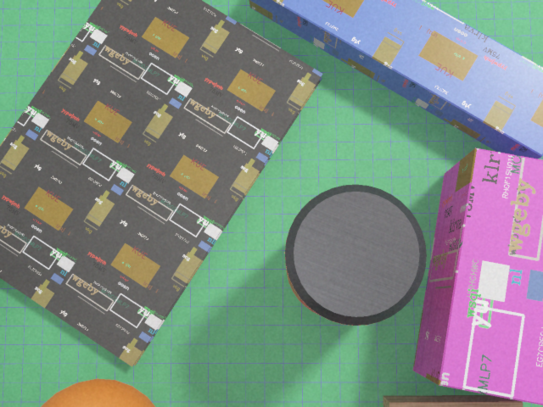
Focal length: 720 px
[request] I want to know how far the can at pixel [355, 255] is from the camera. No need to be exact. Tell me briefly.
[reply] 33 centimeters from the camera.
[request] the spot at [164, 86] further than 20 centimeters from cam
[reply] yep
[request] how far away is the spot at [513, 133] from the can at pixel [355, 255]
No need to be exact. Tell me briefly.
[reply] I'd say 15 centimeters.
[request] What's the camera depth reading for the spot at [393, 261]? No need to be exact. Tell me briefly.
[reply] Close to 33 centimeters.
